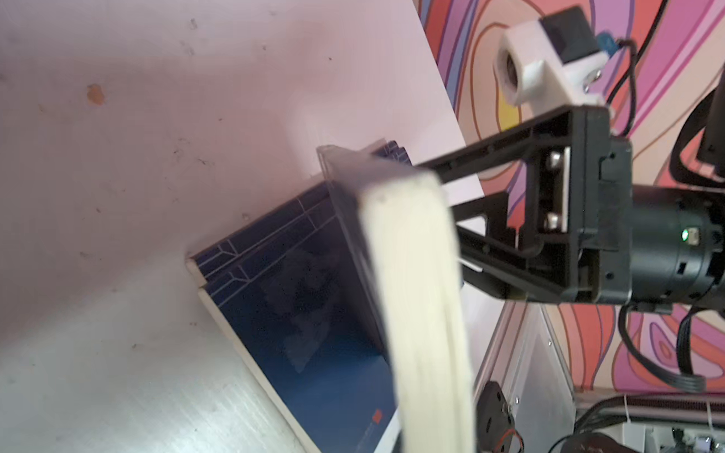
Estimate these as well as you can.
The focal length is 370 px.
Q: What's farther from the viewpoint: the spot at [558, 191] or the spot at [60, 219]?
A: the spot at [60, 219]
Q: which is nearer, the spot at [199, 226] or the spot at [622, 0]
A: the spot at [199, 226]
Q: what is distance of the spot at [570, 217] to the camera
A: 0.122 meters
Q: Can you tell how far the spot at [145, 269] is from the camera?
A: 0.182 meters
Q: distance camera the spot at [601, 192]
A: 0.127 meters
